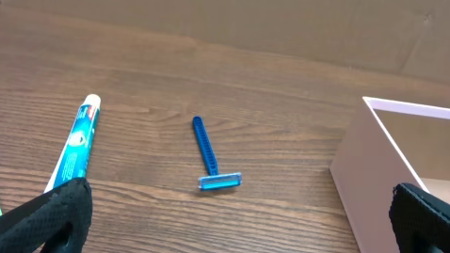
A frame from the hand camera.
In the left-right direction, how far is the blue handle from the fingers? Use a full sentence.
With respect to the gripper tips, the lateral displacement of the blue handle is 42 millimetres left.
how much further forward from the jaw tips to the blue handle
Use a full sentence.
Looking down the gripper's axis, the fingertips are behind the blue handle by 204 millimetres.
